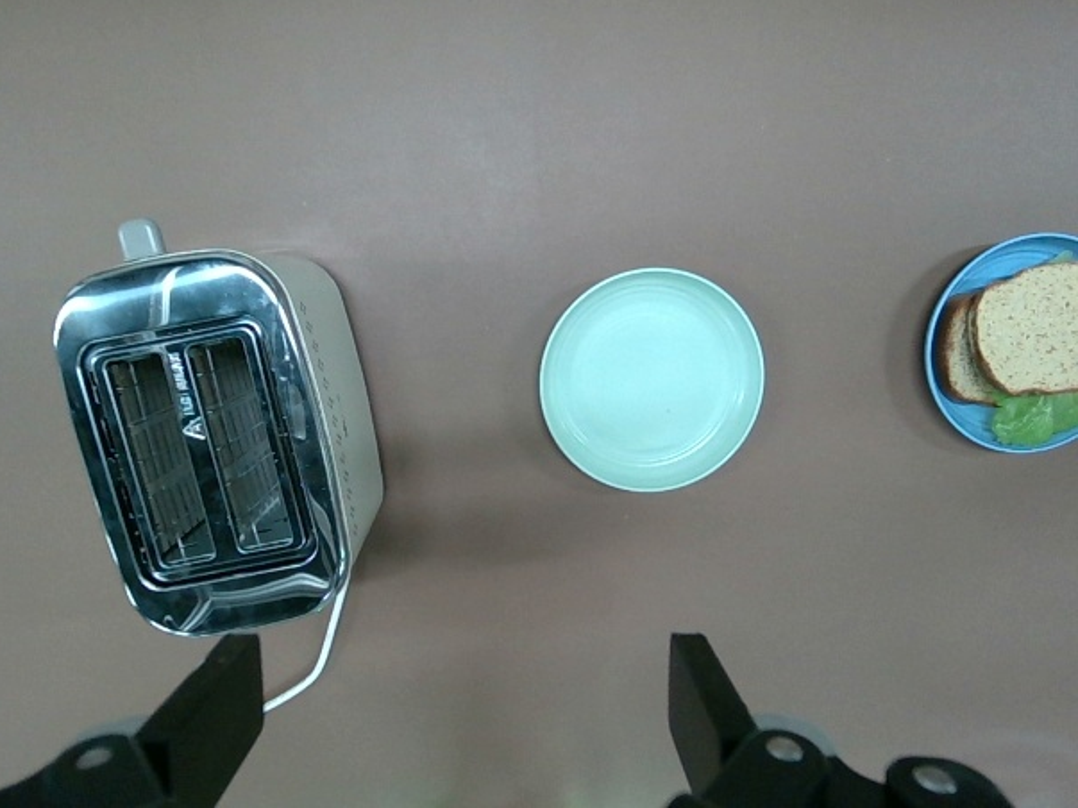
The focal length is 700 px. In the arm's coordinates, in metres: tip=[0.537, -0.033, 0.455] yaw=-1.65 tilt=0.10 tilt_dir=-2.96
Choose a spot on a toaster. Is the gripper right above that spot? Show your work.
Toaster: pixel (210, 361)
Where the gripper would land: (486, 360)
Offset right in the image ≈ -0.175 m
Offset up in the image ≈ 0.029 m
Image right, in the arm's axes = (cos(yaw), sin(yaw)) = (cos(-1.65), sin(-1.65)) = (-0.079, -0.997)
Image up, in the arm's axes = (-sin(yaw), cos(yaw)) = (0.997, -0.079)
Move = offset right × image right + offset up × image up = -0.175 × (-0.079, -0.997) + 0.029 × (0.997, -0.079) = (0.043, 0.172) m
New position = tip + move = (0.537, -0.033) + (0.043, 0.172) = (0.580, 0.139) m
Length of the move = √(0.043² + 0.172²) = 0.177 m
Lined up (within 0.02 m)? 0.177 ≥ 0.02, so no
